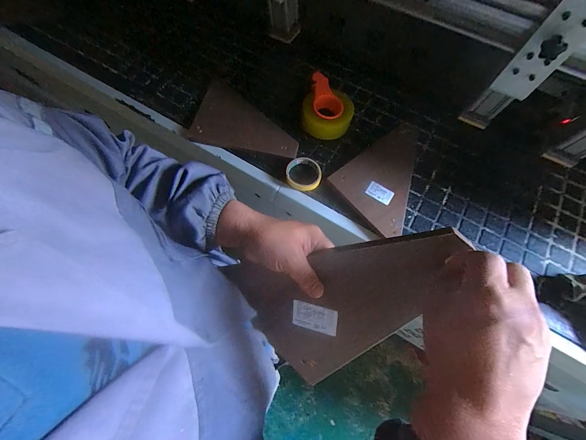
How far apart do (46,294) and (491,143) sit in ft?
3.241

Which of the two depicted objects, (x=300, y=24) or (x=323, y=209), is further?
(x=300, y=24)

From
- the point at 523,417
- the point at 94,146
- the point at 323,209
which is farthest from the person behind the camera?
the point at 323,209

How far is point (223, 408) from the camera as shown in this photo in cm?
24.0

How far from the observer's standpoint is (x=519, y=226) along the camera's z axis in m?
0.708

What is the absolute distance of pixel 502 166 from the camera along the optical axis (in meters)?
0.780

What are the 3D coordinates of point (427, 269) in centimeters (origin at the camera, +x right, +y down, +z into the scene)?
(14.4, 5.3, 31.0)

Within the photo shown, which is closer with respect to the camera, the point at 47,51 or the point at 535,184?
the point at 535,184

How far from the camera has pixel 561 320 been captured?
2.044 ft

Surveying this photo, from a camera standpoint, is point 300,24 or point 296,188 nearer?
point 296,188

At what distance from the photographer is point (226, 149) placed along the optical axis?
2.483 feet

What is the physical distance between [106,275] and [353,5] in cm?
81.5

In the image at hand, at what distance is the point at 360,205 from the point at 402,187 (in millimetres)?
115

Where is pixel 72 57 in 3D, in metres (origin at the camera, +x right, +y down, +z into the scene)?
(-0.745, -0.546, 0.905)

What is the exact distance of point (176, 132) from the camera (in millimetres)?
777

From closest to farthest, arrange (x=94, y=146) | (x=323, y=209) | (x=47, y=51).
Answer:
(x=94, y=146) → (x=323, y=209) → (x=47, y=51)

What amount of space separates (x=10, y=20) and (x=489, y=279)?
134.1 centimetres

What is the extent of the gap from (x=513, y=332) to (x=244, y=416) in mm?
229

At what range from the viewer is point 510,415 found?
20.2 centimetres

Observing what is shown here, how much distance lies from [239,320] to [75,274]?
20.1 centimetres

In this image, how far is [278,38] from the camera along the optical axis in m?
0.833

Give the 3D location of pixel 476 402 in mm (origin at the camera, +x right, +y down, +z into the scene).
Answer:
(127, 127, 203)

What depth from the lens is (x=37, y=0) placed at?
761 mm
